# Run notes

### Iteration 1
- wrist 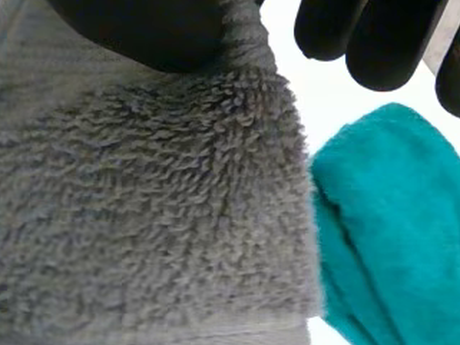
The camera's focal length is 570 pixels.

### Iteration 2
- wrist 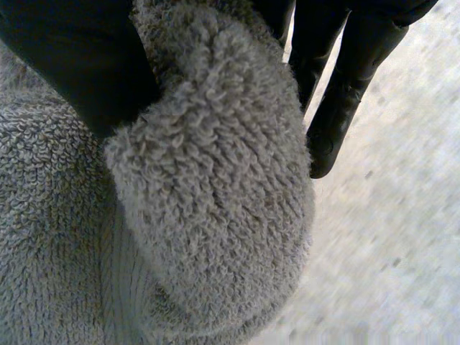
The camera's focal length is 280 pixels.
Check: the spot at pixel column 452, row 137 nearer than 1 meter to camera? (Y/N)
Y.

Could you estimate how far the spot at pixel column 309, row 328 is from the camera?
0.381 meters.

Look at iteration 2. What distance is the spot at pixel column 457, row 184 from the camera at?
0.435 meters.

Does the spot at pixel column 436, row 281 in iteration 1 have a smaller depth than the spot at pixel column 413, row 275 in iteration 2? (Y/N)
Y.

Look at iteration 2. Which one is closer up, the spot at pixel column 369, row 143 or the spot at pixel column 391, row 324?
The spot at pixel column 391, row 324.

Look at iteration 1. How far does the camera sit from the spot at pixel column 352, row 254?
0.336 meters.

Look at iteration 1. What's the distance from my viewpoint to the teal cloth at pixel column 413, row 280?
0.332 meters.

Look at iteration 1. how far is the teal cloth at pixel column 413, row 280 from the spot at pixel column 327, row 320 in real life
0.063 meters.

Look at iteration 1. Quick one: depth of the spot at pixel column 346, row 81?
0.518 meters.

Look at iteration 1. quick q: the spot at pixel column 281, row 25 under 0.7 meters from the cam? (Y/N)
Y.

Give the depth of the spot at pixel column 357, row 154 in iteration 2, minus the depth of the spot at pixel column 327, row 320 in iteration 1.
0.097 meters.

